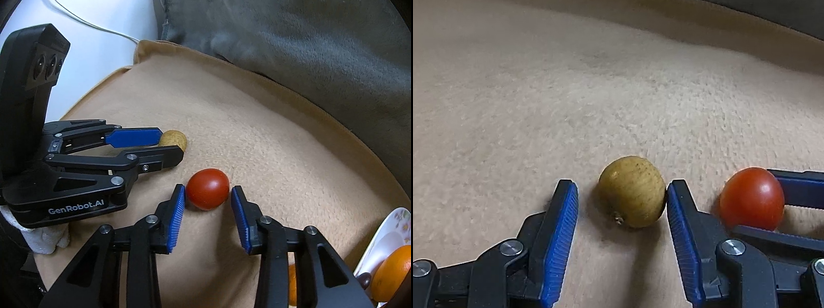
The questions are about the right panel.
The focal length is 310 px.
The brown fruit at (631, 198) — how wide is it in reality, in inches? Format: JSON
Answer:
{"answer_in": 1.1}
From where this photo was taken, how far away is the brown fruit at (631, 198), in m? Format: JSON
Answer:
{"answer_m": 0.111}
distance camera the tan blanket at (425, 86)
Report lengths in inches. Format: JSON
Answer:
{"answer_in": 5.0}
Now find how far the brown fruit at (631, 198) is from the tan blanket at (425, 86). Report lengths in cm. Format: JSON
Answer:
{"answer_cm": 10.8}
